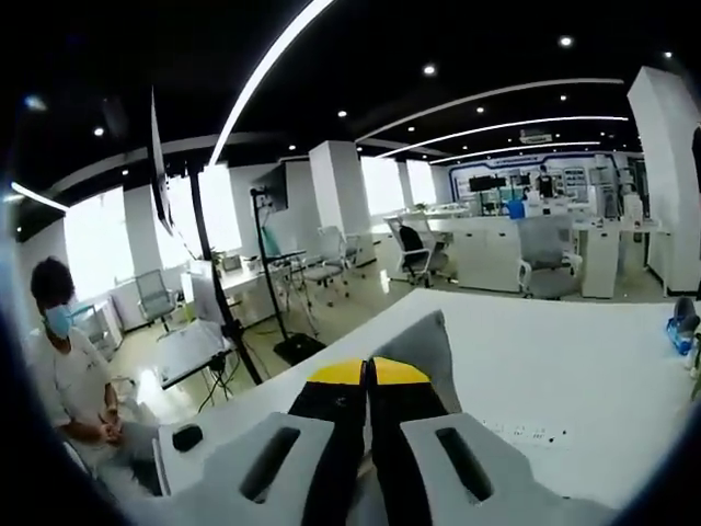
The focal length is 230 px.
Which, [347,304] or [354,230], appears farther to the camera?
[354,230]

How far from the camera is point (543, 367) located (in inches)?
15.26

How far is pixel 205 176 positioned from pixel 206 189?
26.4 centimetres

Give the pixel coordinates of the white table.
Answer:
(570, 362)

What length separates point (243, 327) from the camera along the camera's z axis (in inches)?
103.92

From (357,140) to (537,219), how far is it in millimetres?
3962

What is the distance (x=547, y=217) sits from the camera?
165.3 cm

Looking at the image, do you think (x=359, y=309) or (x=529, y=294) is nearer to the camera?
(x=529, y=294)

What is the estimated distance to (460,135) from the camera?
4.591 meters

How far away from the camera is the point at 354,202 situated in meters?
4.494

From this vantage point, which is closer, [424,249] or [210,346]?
[210,346]

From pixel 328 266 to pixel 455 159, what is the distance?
3984 mm

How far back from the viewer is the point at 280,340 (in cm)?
220.6

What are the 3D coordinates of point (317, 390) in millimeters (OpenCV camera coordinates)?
(-18, 52, 78)

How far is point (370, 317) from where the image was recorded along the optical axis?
241.3 cm

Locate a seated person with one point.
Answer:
(71, 373)

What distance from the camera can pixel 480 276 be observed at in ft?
7.962

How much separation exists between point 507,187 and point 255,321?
5.689 meters

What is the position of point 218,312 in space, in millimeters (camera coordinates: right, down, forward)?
(-376, 148, 509)
